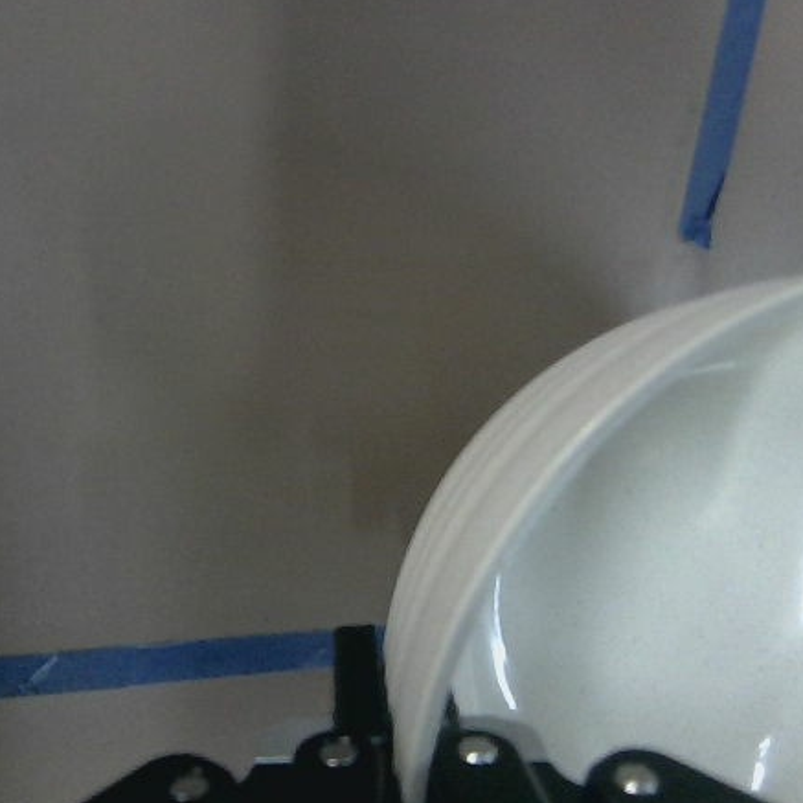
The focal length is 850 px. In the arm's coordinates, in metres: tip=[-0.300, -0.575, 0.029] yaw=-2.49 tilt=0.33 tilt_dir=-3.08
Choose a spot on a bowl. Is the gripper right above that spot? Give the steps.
Bowl: pixel (678, 539)
Spot straight below the gripper: (332, 592)
Error right in the image ≈ 0.078 m
Error up in the image ≈ 0.008 m
Image right, in the arm's axes = (cos(yaw), sin(yaw)) = (cos(-2.49), sin(-2.49)) = (-0.795, -0.606)
Image up, in the arm's axes = (-sin(yaw), cos(yaw)) = (0.606, -0.795)
Move = error right × image right + error up × image up = 0.078 × (-0.795, -0.606) + 0.008 × (0.606, -0.795) = (-0.057, -0.054) m
Goal = tip + move = (-0.300, -0.575) + (-0.057, -0.054) = (-0.357, -0.629) m
Length of the move = √((-0.057)² + (-0.054)²) = 0.079 m
Lined up (within 0.02 m)? 0.079 ≥ 0.02, so no
